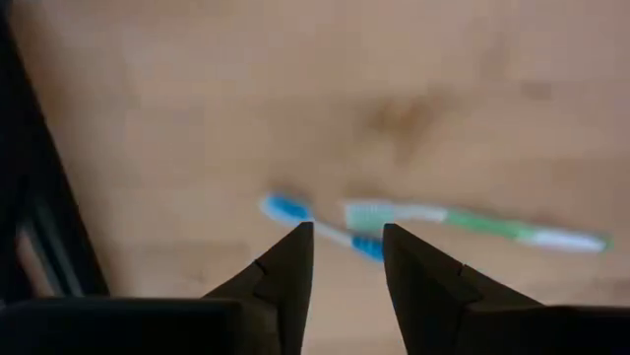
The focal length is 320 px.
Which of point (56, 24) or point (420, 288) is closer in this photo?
point (420, 288)

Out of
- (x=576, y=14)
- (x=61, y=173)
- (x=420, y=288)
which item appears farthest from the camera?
(x=61, y=173)

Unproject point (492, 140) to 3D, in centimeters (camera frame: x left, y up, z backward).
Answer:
(-10.6, 2.4, -19.2)

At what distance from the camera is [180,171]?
199 millimetres

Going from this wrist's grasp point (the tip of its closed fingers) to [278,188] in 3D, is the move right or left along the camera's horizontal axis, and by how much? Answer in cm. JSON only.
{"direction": "left", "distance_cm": 3.5}

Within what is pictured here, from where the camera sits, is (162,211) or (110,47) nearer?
(110,47)

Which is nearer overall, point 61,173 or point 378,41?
point 378,41

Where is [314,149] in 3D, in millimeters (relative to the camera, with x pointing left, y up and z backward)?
(2, 19, -194)

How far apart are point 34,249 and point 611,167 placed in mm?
366

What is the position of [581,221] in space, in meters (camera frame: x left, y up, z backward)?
(-0.178, -0.028, -0.213)

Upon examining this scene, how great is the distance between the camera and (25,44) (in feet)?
0.56

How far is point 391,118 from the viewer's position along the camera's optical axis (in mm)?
187

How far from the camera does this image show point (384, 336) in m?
0.25

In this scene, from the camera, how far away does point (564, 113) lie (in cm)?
18.7

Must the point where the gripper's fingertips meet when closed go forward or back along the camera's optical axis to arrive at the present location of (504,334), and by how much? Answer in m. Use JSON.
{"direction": "back", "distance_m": 0.062}

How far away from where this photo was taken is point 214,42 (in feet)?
0.56

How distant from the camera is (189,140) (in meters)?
0.19

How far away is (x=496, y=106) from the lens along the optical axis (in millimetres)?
185

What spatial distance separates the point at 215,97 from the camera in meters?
0.18

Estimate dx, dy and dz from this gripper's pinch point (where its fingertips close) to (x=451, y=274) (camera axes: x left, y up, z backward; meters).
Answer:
(-0.019, -0.001, 0.040)

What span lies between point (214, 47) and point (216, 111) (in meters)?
0.04

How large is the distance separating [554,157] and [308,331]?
21.0 cm

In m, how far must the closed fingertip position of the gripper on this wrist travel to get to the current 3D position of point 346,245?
0.11

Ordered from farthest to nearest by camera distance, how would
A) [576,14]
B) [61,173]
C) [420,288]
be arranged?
1. [61,173]
2. [576,14]
3. [420,288]

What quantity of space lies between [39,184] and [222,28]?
0.14m

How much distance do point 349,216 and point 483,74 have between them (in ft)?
0.38

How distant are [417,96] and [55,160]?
8.62 inches
